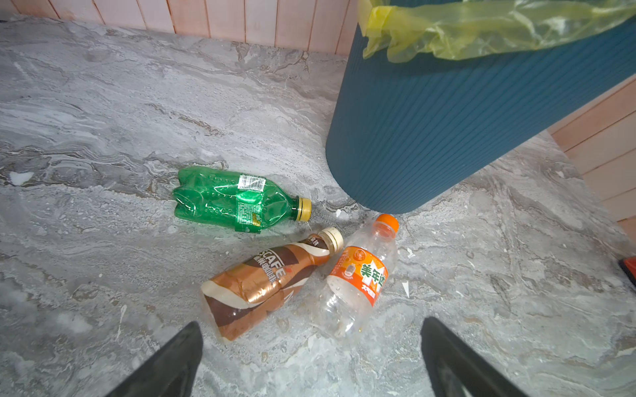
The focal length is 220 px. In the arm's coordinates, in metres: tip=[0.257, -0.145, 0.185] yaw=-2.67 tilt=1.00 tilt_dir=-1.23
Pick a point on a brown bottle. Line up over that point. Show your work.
Brown bottle: pixel (255, 287)
Going straight down, the gripper lands at: (276, 339)
Offset right in the picture ≈ -0.027 m
Offset up in the picture ≈ 0.039 m
Picture right, in the arm's axes = (cos(yaw), sin(yaw)) = (cos(-2.67), sin(-2.67)) = (-0.891, -0.454)
Picture up, in the arm's axes = (-sin(yaw), cos(yaw)) = (0.454, -0.891)
Move = offset right · picture right + offset up · picture up = -0.027 · (-0.891, -0.454) + 0.039 · (0.454, -0.891) = (0.042, -0.022) m
Target = tip + move = (0.257, -0.145) + (0.042, -0.022) = (0.299, -0.167) m
Length of the move = √(0.042² + (-0.022)²) = 0.047 m
Lined up before the move (within 0.02 m)? 0.047 ≥ 0.02, so no
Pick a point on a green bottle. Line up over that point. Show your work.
Green bottle: pixel (228, 199)
Going straight down, the gripper lands at: (276, 339)
Offset right in the picture ≈ -0.068 m
Offset up in the picture ≈ 0.133 m
Picture right, in the arm's axes = (cos(yaw), sin(yaw)) = (cos(-2.67), sin(-2.67)) = (-0.891, -0.454)
Picture up, in the arm's axes = (-sin(yaw), cos(yaw)) = (0.454, -0.891)
Move = offset right · picture right + offset up · picture up = -0.068 · (-0.891, -0.454) + 0.133 · (0.454, -0.891) = (0.121, -0.088) m
Target = tip + move = (0.257, -0.145) + (0.121, -0.088) = (0.378, -0.233) m
Length of the move = √(0.121² + (-0.088)²) = 0.150 m
Lined up before the move (within 0.02 m)? 0.150 ≥ 0.02, so no
